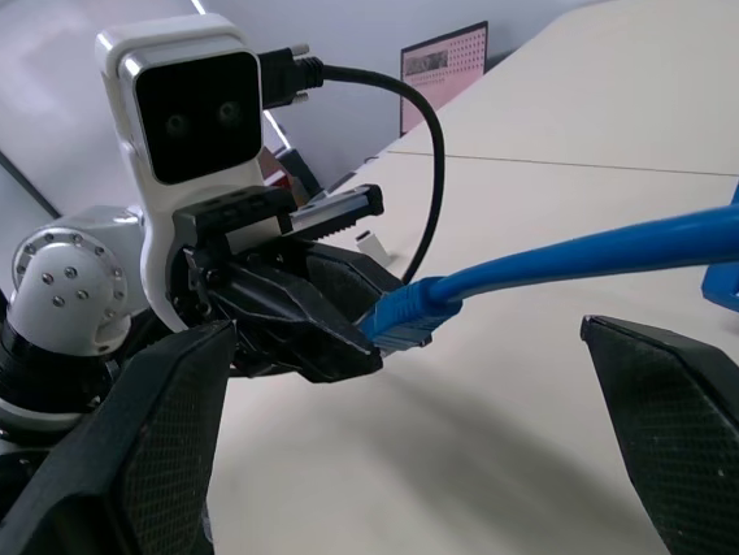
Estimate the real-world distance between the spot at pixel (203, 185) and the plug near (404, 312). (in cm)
Best guess: 10.3 centimetres.
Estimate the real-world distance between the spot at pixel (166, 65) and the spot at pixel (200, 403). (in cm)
Best guess: 10.9 centimetres.
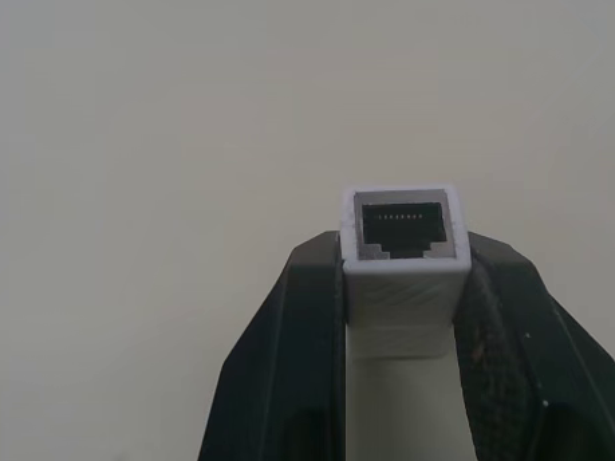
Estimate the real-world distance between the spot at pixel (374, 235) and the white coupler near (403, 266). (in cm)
Best guess: 0.7 centimetres.
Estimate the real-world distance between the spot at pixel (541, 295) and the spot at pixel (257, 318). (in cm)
Best guess: 3.7 centimetres.
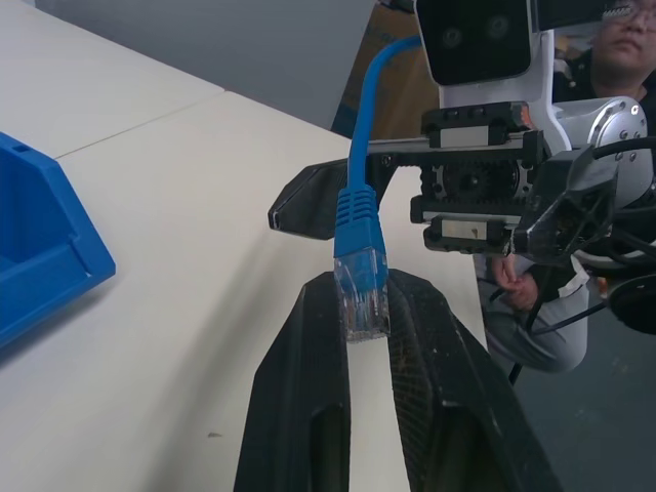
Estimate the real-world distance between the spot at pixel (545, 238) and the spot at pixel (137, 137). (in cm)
Best guess: 40.1 centimetres.
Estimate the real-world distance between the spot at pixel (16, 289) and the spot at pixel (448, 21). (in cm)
Best guess: 21.4 centimetres.
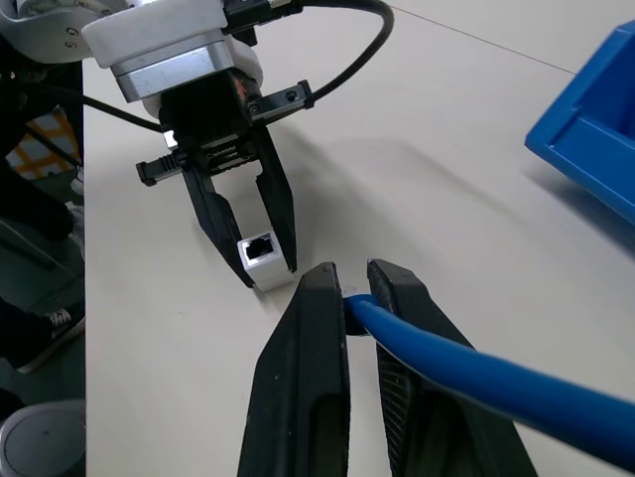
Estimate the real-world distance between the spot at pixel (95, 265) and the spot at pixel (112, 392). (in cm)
Best guess: 9.8 centimetres.
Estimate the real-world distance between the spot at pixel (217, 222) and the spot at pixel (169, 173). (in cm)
Best guess: 4.4 centimetres.
